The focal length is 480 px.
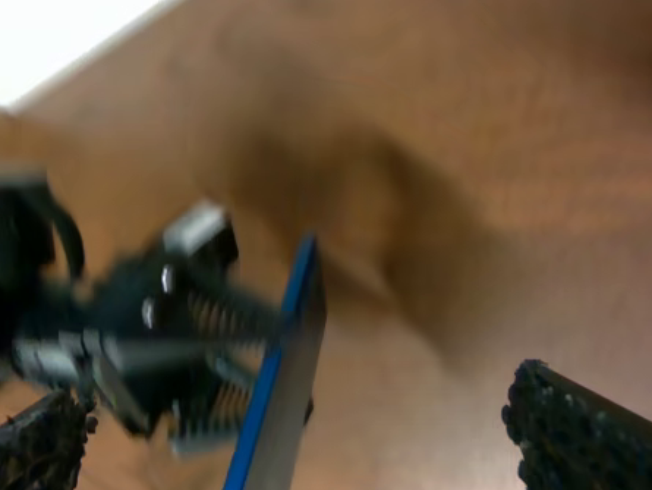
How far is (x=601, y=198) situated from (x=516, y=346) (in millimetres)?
103

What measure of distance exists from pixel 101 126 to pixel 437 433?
0.59 meters

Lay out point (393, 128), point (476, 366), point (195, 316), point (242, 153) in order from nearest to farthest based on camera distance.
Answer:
point (195, 316)
point (476, 366)
point (393, 128)
point (242, 153)

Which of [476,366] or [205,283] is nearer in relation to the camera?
[205,283]

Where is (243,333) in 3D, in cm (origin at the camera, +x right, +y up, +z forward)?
(-3.9, -4.1, 21.9)

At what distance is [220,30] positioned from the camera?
529mm

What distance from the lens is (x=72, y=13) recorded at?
0.60 m

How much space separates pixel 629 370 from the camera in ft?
0.92

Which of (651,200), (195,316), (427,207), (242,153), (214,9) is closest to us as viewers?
(195,316)

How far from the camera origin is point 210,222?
0.30 metres

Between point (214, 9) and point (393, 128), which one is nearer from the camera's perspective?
point (393, 128)

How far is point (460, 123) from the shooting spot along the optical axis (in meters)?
0.35

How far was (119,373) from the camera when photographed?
0.21 meters

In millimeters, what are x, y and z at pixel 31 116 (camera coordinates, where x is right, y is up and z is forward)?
(-531, 232, 801)

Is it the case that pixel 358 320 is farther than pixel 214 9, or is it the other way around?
pixel 214 9

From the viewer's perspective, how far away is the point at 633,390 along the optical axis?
0.911 feet

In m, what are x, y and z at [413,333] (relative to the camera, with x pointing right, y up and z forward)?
(0.062, -0.064, 0.352)

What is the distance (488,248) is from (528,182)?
0.162 feet

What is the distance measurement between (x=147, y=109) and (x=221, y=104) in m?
0.14

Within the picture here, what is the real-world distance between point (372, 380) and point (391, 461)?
0.186ft

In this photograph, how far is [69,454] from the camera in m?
0.08

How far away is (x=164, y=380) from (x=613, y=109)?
0.31 metres

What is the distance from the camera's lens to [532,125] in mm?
328
